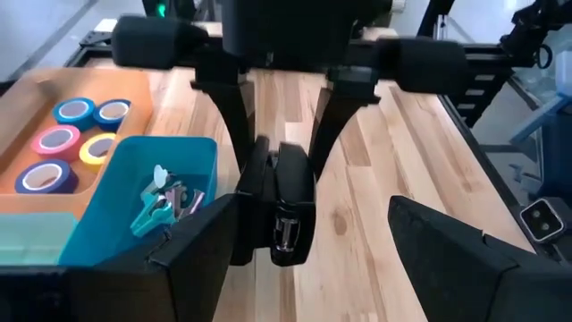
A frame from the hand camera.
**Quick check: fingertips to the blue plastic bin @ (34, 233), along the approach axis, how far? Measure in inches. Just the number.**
7.3

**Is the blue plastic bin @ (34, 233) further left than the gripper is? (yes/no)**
Yes

